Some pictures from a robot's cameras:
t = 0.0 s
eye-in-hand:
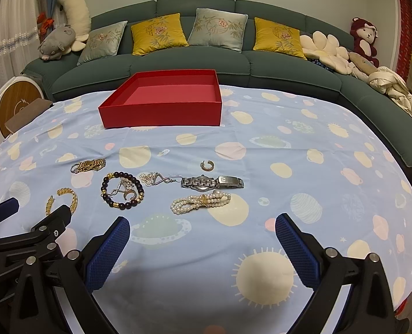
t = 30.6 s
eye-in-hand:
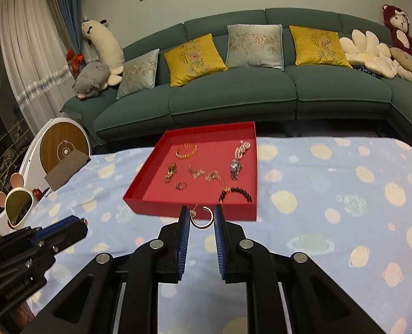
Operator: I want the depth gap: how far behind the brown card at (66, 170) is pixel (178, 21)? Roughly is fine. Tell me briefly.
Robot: 27 inches behind.
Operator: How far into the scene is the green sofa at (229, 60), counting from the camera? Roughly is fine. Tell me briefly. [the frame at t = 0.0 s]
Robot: Looks like 34 inches.
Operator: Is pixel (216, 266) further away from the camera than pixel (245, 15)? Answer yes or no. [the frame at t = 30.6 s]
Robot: No
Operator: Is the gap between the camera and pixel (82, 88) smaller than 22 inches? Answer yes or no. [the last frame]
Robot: No
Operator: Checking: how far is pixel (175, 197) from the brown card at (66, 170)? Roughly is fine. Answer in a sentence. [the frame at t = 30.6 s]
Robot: It comes to 21 inches.
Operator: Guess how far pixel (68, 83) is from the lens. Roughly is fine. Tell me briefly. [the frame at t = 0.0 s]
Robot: Looks like 34 inches.
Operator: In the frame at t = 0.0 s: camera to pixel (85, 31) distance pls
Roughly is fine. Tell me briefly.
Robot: Roughly 42 inches from the viewpoint.
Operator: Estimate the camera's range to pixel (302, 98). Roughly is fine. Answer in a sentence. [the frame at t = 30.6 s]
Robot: I'd estimate 29 inches.
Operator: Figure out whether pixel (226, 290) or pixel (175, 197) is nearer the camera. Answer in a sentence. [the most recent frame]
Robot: Pixel (226, 290) is nearer the lens.
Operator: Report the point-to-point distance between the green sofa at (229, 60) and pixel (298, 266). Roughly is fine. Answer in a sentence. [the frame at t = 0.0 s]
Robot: They're about 41 inches apart.
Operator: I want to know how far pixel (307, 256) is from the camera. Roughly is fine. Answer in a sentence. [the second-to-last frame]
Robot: Its depth is about 3 inches.
